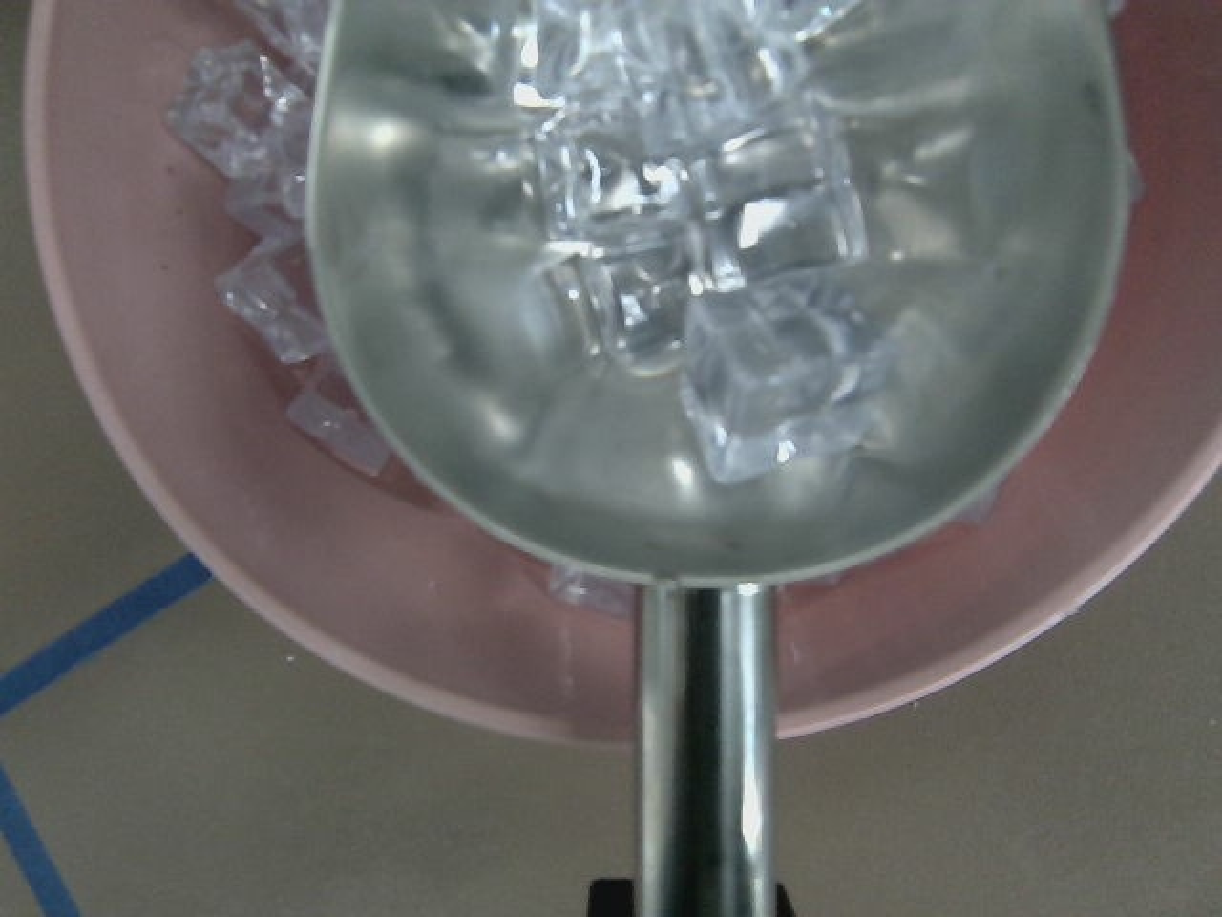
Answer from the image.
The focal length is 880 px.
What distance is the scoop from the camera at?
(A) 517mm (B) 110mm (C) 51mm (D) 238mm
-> (B)
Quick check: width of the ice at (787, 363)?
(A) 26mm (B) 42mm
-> (A)
